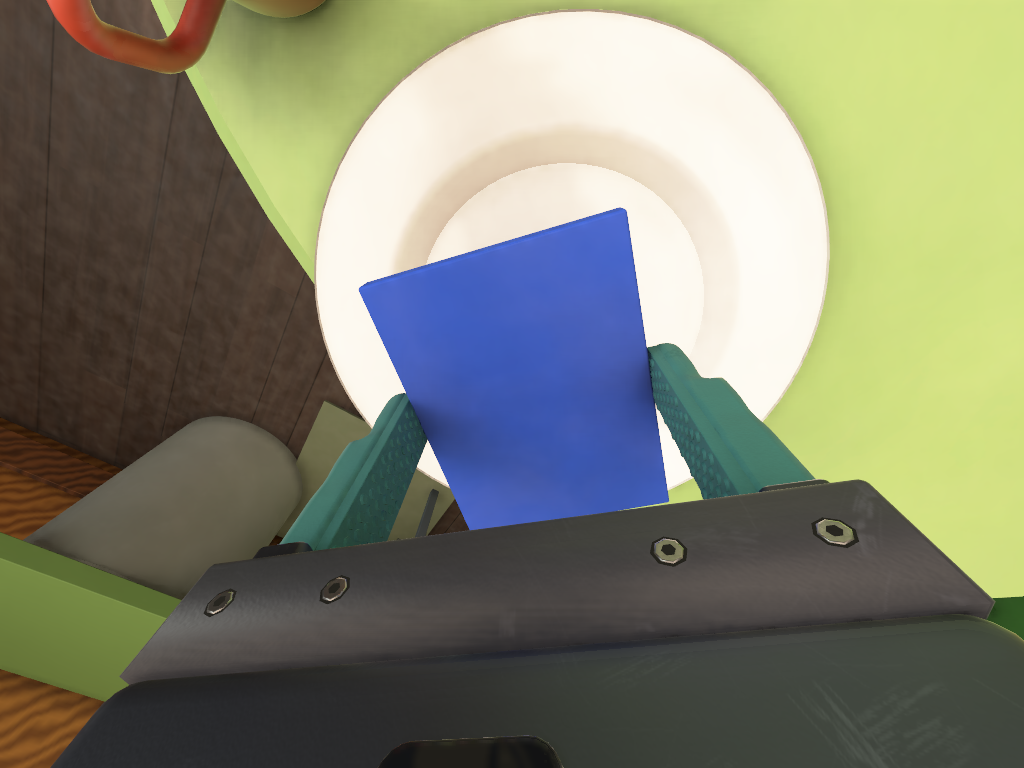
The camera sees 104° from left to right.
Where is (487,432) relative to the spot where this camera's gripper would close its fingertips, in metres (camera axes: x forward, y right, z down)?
(0.000, -0.016, 0.015)

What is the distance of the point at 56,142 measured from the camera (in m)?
0.912

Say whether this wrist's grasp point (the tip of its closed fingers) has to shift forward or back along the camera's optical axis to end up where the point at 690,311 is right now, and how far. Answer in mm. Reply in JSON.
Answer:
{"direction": "forward", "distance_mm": 85}

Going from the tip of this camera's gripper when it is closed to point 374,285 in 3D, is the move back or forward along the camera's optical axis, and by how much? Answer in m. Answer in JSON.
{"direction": "back", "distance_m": 0.024}

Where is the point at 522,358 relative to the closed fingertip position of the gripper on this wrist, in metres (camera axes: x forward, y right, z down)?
(-0.015, -0.004, -0.012)

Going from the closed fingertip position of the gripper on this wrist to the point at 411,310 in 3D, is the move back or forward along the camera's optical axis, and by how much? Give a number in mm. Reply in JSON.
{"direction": "back", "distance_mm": 21}

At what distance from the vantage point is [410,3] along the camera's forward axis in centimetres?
18.4

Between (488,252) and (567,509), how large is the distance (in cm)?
10.8

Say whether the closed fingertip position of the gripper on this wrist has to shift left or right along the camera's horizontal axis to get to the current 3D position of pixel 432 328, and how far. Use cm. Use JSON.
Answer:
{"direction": "left", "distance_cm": 3.4}

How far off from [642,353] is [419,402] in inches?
3.17

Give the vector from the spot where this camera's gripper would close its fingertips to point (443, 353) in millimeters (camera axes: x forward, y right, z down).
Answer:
(-15, -31, -14)

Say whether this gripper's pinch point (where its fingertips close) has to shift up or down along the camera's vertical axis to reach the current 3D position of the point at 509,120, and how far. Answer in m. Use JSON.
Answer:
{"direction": "up", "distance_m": 0.126}

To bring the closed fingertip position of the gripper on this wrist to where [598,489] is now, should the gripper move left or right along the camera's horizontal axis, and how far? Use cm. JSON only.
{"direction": "right", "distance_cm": 2.8}

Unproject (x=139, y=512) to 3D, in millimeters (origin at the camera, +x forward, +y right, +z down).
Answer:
(909, -842, 290)

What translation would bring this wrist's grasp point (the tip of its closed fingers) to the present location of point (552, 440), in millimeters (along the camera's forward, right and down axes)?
(0, 8, 18)

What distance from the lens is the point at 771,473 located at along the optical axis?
0.078 metres

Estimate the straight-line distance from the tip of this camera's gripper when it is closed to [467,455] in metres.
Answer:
0.035

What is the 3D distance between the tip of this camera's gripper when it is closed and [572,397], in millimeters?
17

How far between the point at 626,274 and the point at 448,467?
0.098 m

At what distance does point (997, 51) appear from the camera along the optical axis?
180 millimetres
